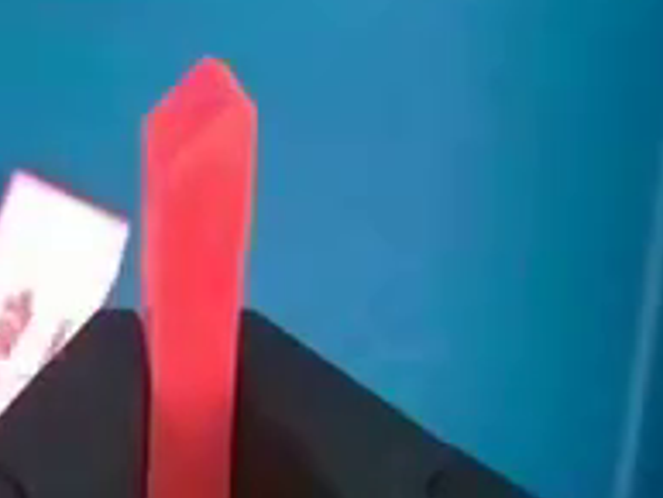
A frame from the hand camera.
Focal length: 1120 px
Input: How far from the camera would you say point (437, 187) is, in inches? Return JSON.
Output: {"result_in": 7.4}
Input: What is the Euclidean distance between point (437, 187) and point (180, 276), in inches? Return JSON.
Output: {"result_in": 4.1}
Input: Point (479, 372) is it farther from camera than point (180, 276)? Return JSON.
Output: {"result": true}
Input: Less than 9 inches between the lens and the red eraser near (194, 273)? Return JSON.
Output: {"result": true}
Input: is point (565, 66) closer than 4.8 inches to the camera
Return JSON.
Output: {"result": false}
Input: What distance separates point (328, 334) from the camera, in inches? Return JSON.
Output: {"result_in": 7.5}
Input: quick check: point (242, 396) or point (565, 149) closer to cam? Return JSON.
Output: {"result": "point (242, 396)"}
